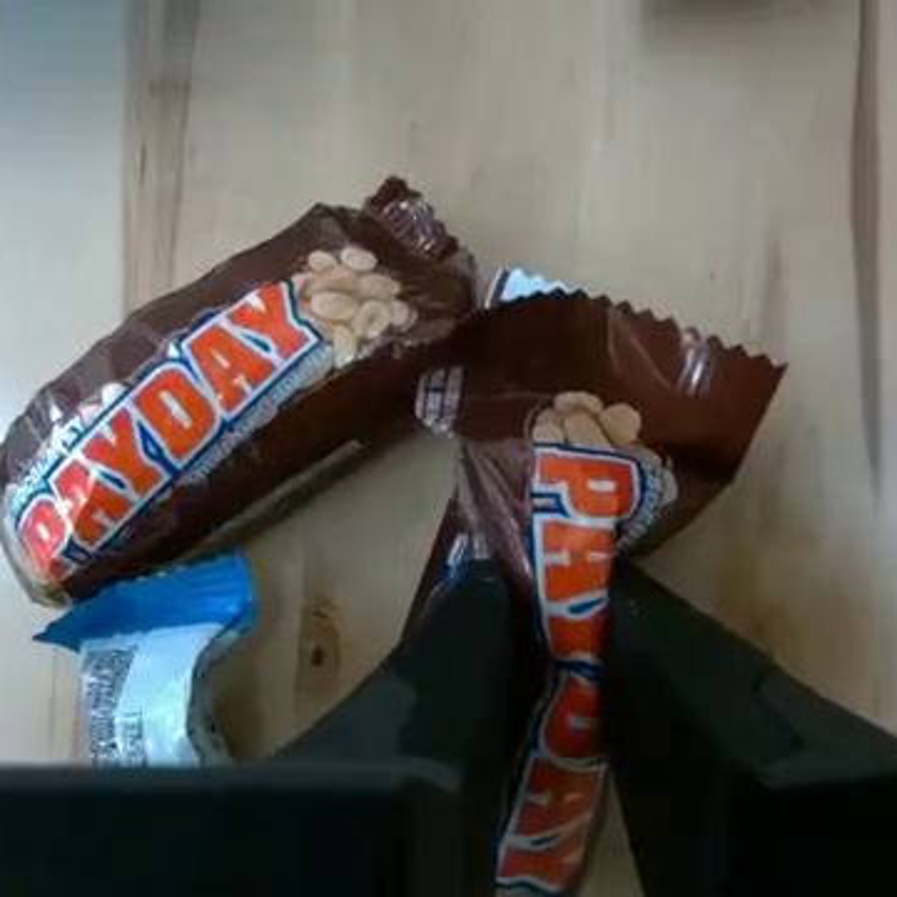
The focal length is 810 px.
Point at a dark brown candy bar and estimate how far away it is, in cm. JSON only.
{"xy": [240, 389], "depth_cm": 11.3}
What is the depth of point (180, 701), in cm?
10.9
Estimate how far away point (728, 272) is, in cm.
12.0
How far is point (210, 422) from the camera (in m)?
0.11
